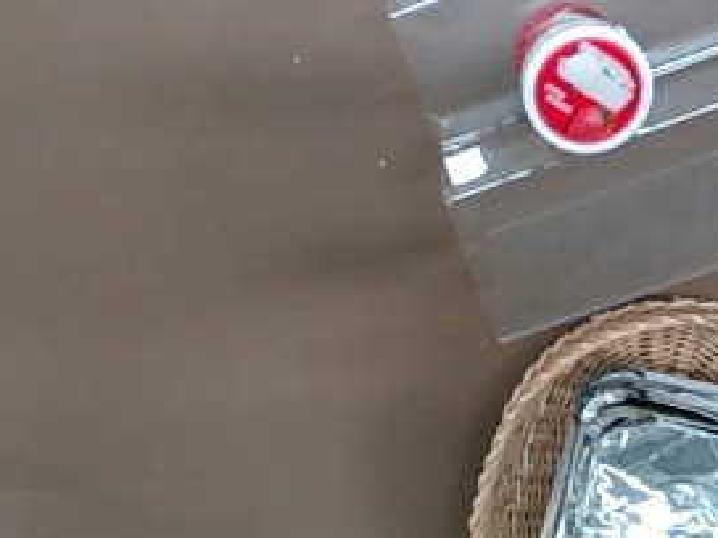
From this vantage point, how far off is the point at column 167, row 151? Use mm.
600
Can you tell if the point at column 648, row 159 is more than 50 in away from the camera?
No
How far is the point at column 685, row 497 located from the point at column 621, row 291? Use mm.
131
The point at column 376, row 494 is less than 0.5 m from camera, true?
No
